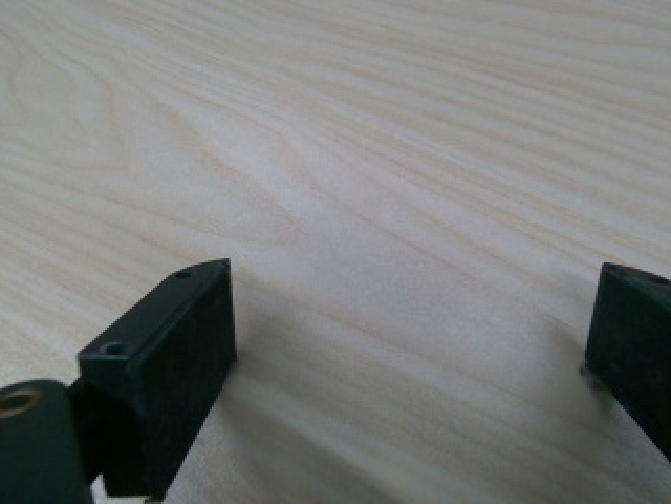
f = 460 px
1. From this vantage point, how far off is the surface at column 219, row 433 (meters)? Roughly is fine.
0.10
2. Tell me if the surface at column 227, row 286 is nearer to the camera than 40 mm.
No
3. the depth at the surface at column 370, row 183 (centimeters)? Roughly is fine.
13
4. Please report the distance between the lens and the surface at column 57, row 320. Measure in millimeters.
110
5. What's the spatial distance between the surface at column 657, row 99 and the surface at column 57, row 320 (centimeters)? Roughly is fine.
18
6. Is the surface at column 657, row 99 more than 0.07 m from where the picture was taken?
Yes
